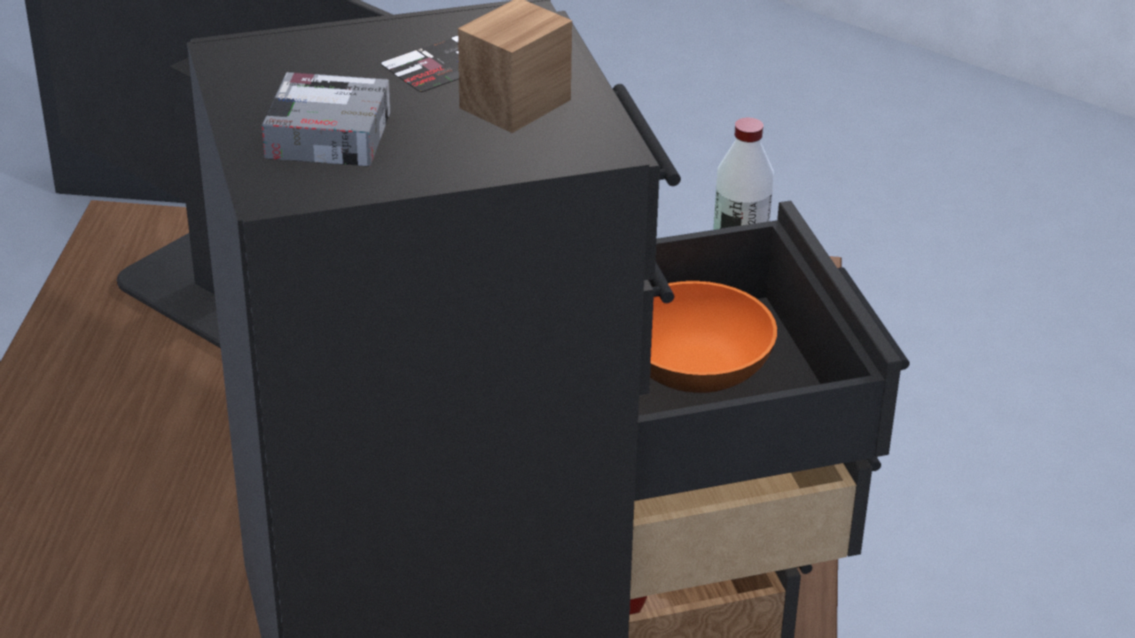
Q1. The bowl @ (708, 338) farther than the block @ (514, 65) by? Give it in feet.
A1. approximately 1.2 feet

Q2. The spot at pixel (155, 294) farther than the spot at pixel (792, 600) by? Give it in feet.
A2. approximately 1.5 feet

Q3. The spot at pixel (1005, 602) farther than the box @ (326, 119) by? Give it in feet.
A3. approximately 5.5 feet

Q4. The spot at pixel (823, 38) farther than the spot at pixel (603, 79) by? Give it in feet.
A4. approximately 9.9 feet

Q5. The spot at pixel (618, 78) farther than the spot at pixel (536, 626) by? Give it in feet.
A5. approximately 8.9 feet

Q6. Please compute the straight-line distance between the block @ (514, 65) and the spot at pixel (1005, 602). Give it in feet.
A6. approximately 6.3 feet

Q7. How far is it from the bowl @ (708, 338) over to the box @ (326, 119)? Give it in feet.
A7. approximately 1.6 feet

